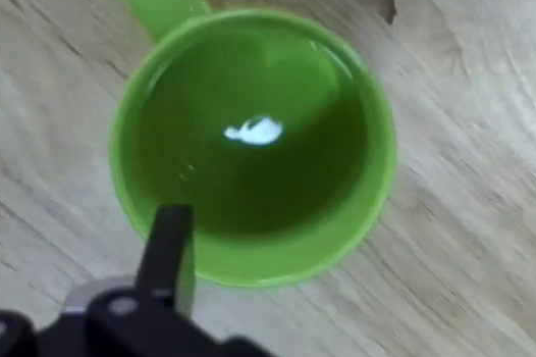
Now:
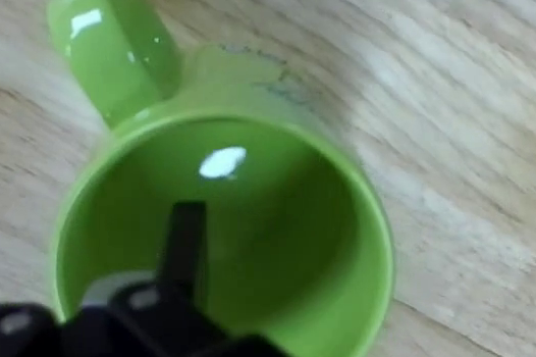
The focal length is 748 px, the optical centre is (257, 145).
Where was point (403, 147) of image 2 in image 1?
out of view
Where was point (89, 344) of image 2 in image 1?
on the gripper
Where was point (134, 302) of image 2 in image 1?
on the gripper
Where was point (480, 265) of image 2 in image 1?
out of view
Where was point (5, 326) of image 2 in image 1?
on the gripper
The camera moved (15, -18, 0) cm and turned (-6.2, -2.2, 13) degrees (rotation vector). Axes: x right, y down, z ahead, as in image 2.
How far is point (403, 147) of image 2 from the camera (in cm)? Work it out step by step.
In image 1: out of view, so can't triangulate
Estimated depth ≈ 27.6 cm
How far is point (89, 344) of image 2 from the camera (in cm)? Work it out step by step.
In image 1: it moves with the camera, so can't triangulate
Estimated depth ≈ 11.3 cm
